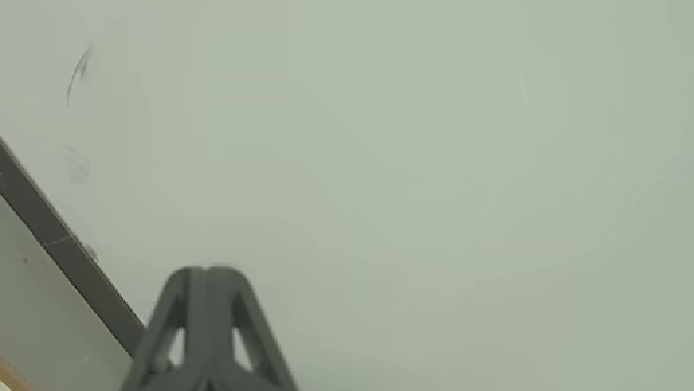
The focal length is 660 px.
farther of pixel (458,51) and pixel (414,264) ... pixel (414,264)
extra camera distance pixel (340,390) compared to pixel (502,176) ... 207 millimeters
measured depth of pixel (677,243) ... 689 millimeters
pixel (74,141) distance from lens ... 679 millimeters
depth of pixel (34,50) ... 620 millimeters
